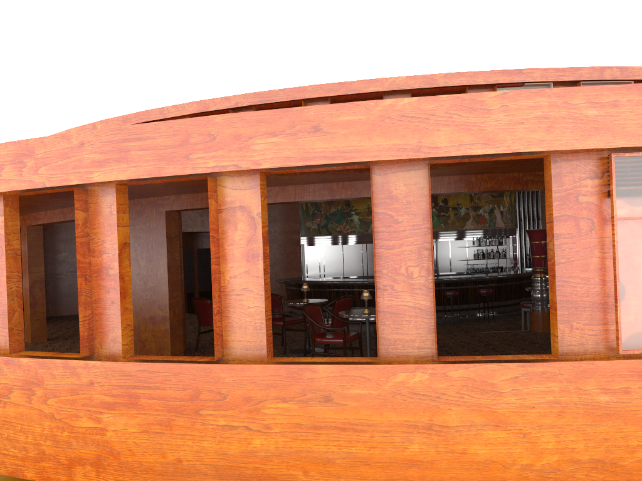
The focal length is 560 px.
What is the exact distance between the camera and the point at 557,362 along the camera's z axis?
12.6ft

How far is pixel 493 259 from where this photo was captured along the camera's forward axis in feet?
53.4

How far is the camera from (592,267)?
13.3 ft

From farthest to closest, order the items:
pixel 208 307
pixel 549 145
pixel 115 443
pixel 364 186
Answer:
pixel 208 307 > pixel 364 186 > pixel 115 443 > pixel 549 145

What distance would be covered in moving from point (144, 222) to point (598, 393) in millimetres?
6002

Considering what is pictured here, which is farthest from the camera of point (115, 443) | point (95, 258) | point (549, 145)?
point (95, 258)

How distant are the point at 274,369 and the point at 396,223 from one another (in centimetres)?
142

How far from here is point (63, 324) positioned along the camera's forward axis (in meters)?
12.3

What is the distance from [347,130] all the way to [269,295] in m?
1.39

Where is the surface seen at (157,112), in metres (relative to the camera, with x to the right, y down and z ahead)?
(-2.27, -1.88, 7.70)

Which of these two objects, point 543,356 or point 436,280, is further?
point 436,280

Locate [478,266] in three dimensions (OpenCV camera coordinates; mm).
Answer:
(4598, 536, 16276)

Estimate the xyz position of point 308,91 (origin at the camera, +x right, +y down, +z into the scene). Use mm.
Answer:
(-160, -1948, 6913)

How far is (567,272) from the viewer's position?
4051 millimetres

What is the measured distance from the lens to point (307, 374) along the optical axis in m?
4.09

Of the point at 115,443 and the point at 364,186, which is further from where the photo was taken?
the point at 364,186

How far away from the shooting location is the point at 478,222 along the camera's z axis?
633 inches

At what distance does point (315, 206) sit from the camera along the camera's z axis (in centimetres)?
1610

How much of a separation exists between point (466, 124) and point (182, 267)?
555 cm

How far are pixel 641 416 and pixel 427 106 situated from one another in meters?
2.61

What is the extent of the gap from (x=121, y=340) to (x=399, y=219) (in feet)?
8.04

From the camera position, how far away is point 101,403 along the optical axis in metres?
4.55

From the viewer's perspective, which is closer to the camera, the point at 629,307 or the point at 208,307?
the point at 629,307
